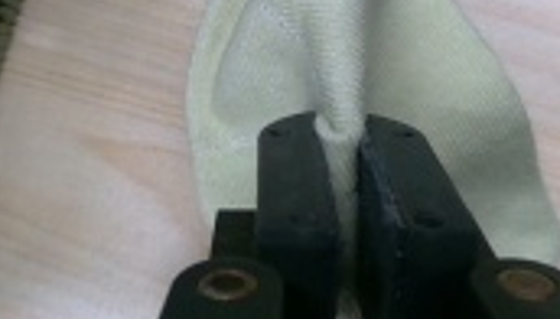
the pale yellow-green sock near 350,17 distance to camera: 11 cm
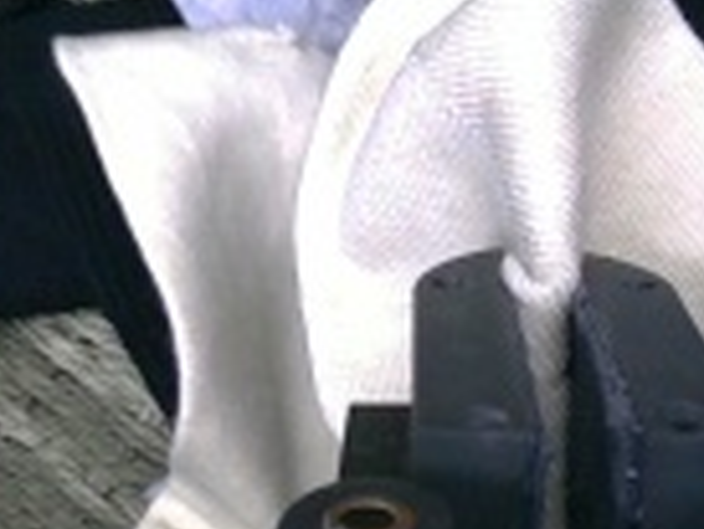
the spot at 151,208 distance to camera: 19 cm
